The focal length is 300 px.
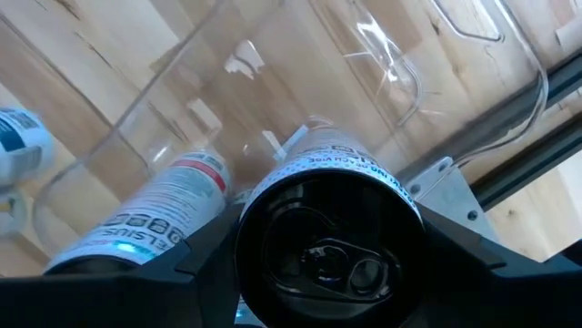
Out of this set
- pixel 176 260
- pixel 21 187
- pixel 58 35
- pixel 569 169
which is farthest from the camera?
pixel 569 169

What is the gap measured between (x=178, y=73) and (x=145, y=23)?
4.3cm

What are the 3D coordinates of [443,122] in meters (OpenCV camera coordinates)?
(0.135, -0.038, 0.270)

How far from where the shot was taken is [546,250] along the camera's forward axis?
31.5 cm

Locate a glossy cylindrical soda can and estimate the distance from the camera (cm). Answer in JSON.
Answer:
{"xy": [328, 239], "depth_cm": 8.5}

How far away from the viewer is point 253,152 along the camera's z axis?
26.1cm

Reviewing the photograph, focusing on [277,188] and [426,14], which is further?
[426,14]

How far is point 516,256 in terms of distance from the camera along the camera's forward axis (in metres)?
0.07

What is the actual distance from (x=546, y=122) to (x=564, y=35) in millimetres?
76

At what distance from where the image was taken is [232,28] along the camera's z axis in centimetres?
23.3

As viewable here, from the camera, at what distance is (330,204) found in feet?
0.28

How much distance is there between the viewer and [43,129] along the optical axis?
23.3cm

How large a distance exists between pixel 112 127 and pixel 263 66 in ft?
0.45

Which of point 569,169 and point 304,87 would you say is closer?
point 304,87

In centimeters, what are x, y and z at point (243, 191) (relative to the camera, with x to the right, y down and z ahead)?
(-4.7, 2.4, 25.7)

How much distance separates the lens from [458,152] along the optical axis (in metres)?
0.27

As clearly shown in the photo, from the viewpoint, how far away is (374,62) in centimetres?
25.0

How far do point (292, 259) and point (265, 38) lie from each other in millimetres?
200
